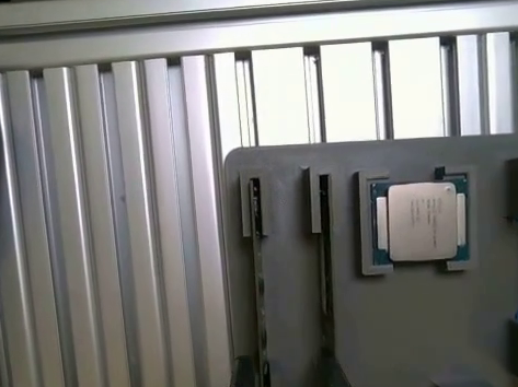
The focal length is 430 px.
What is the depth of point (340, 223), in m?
0.247
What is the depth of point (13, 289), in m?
0.259
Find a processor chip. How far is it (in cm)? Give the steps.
Location: (423, 209)
Opposite edges: (423, 182), (426, 259)
Apparent span = √((426 − 423)² + (259 − 182)²) = 77 px
True span ≈ 4.2 cm
Depth = focal length × true span ÷ apparent span = 430 × 4.2 ÷ 77 = 23.5 cm
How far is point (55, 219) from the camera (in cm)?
25.8
